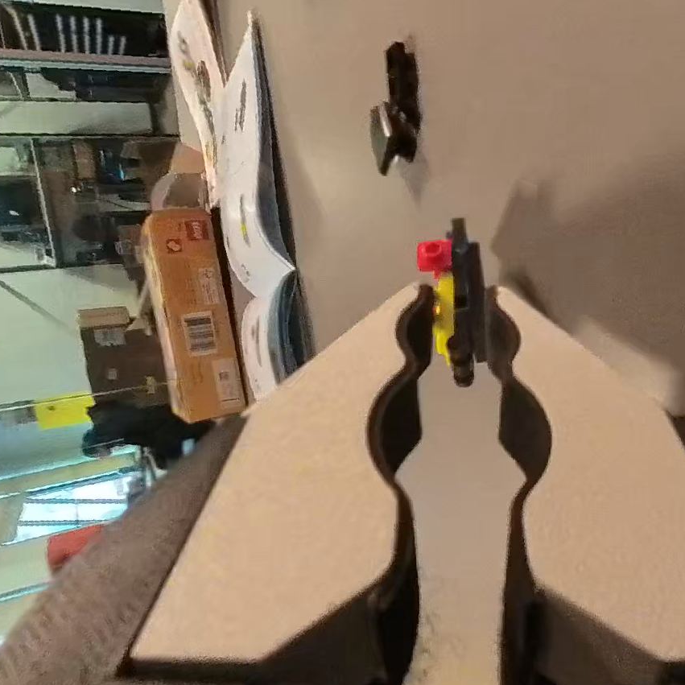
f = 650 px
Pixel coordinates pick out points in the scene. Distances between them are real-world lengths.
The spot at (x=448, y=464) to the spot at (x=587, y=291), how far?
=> 9.2 cm.
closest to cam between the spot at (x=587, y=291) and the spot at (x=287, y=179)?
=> The spot at (x=587, y=291).
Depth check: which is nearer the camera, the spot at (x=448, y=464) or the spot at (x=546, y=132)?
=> The spot at (x=546, y=132).
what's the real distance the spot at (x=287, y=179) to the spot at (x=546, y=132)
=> 21.6 cm.
